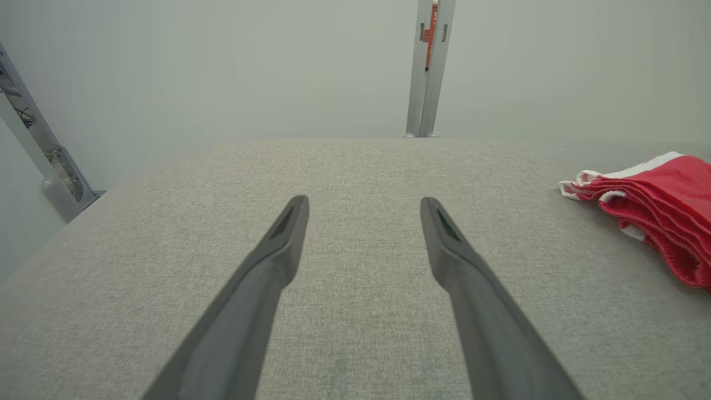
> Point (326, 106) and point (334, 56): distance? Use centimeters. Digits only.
12.1
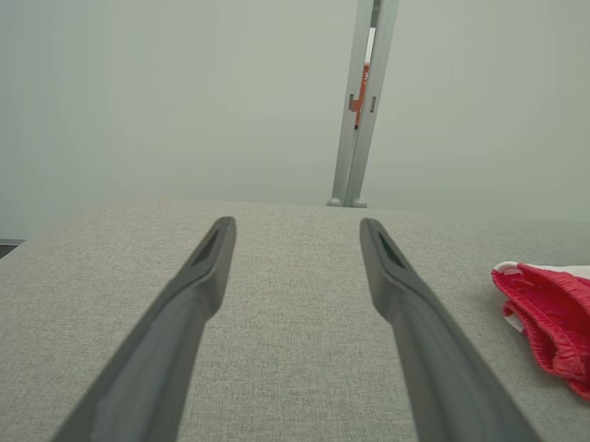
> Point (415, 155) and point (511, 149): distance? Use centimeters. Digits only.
24.3
